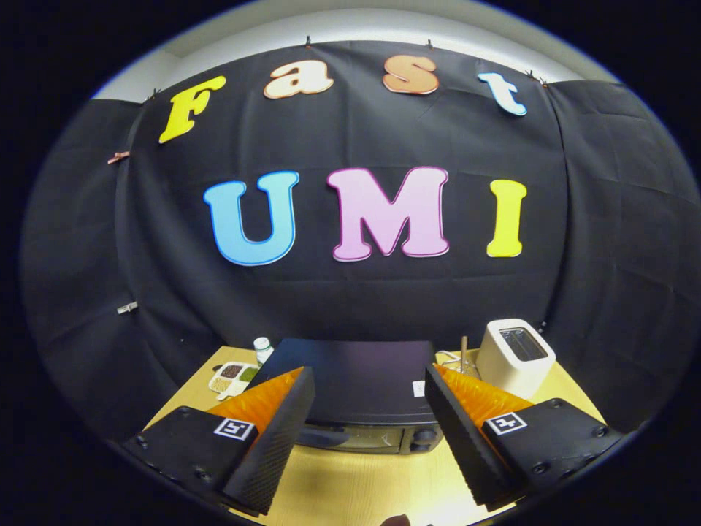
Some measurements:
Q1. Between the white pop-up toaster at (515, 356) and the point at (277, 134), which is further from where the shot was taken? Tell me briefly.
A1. The point at (277, 134) lies farther out.

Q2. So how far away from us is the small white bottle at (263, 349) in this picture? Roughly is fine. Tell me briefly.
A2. Looks like 54 cm.

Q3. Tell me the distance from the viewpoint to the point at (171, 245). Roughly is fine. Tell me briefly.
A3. Roughly 65 cm from the viewpoint.

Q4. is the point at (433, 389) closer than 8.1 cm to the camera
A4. No

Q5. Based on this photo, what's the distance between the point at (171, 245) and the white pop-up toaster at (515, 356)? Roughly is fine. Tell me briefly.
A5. The distance is about 104 cm.

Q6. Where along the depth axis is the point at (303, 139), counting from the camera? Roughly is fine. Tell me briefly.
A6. Its depth is about 60 cm.

